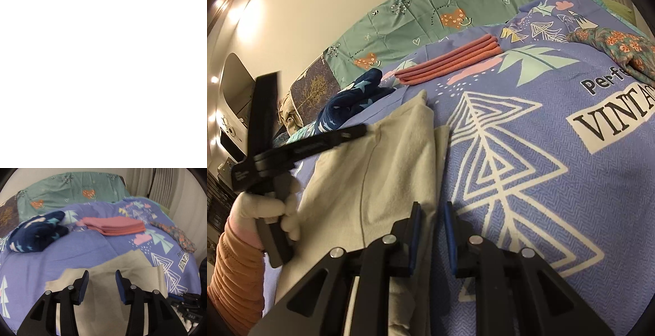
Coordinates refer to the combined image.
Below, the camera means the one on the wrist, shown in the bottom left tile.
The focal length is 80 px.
The distance from the camera to the teal blanket located at column 71, row 194 is 63.2 centimeters.
The crumpled navy patterned garment located at column 36, row 233 lies at roughly 16.1 centimeters from the camera.
The estimated distance from point column 156, row 263 to the crumpled navy patterned garment located at column 36, row 233 is 34.0 centimeters.
The distance from the camera to the purple bedspread located at column 77, row 252 is 19.3 centimeters.
Looking through the camera, point column 138, row 189 is about 88.3 centimeters away.
